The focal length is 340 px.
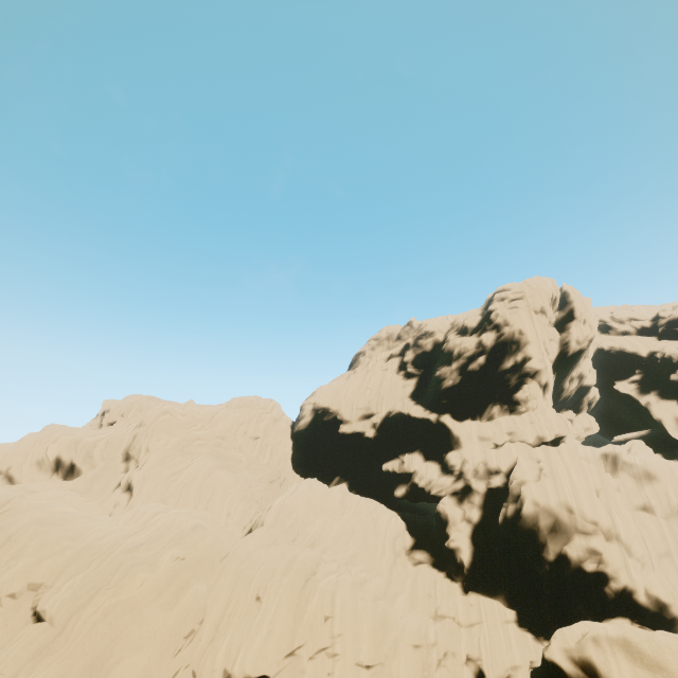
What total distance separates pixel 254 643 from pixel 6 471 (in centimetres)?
3213

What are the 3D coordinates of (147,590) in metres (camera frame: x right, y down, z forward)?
(-10.44, 13.73, 18.50)

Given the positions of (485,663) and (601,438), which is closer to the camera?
(485,663)

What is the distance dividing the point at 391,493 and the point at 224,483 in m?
18.5

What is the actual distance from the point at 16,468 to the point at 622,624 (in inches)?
1827

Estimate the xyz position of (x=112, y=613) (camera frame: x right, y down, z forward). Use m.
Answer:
(-11.11, 13.51, 16.66)

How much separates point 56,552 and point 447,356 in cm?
3849

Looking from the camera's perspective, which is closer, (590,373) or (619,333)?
(590,373)

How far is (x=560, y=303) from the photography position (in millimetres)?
43344

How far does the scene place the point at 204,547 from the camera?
22.2 metres

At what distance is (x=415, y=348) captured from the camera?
50.9 metres

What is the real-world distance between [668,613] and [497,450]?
14.7 m

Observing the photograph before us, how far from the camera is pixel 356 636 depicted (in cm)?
2133

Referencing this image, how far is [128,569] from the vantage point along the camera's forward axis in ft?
61.5

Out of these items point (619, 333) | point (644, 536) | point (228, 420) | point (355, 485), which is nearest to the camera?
point (644, 536)

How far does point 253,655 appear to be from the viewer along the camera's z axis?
1805 cm

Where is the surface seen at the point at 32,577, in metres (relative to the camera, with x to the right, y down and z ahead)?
(-16.14, 12.57, 17.84)

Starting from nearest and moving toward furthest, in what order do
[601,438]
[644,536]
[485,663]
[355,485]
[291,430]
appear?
[485,663], [644,536], [355,485], [291,430], [601,438]

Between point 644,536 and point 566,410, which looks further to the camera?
point 566,410

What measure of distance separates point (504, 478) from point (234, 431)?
1270 inches

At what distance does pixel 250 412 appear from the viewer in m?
49.8

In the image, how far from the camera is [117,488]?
32.6 metres

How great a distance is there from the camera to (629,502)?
29250mm
